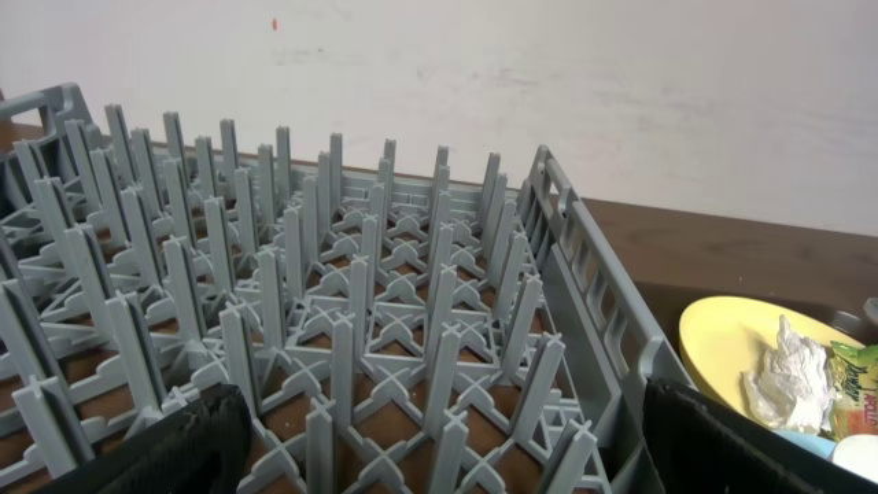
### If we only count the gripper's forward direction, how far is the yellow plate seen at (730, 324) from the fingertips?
10.1 in

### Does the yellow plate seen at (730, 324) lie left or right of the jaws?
right

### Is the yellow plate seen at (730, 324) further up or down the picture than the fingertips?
up

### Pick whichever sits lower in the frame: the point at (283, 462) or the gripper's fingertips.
the point at (283, 462)

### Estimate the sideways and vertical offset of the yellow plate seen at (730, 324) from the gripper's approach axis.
10.2 in to the right / 6.5 in down

